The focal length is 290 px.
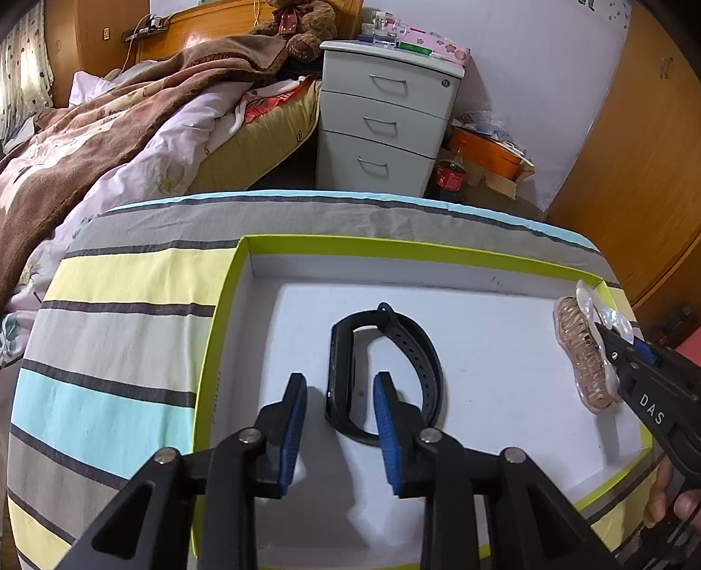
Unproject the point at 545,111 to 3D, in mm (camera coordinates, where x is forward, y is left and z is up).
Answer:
(835, -834, 759)

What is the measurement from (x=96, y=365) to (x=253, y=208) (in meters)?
0.158

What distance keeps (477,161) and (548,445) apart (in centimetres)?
105.7

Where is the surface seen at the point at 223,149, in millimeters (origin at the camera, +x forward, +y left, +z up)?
(538, 277, 308)

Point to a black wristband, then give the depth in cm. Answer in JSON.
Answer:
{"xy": [417, 355], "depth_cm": 13.3}

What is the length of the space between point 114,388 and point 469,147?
114.4cm

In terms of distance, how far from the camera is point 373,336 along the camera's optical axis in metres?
0.150

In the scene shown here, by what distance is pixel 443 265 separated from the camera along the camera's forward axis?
0.164 metres

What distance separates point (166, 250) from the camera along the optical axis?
170 mm

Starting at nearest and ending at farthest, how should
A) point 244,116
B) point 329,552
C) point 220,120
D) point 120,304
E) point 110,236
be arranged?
point 329,552, point 120,304, point 110,236, point 220,120, point 244,116

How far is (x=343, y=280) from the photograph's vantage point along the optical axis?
0.549 ft

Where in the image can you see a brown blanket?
[88,142]

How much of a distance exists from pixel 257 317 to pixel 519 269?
0.554ft

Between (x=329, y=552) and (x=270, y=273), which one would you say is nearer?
(x=329, y=552)

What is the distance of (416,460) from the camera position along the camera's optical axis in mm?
69

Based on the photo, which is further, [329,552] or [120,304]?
[120,304]

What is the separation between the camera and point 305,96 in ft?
2.398

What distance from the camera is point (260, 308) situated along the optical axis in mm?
151

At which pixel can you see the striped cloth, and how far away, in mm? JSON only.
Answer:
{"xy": [111, 313], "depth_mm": 135}

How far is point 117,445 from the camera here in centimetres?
9.1
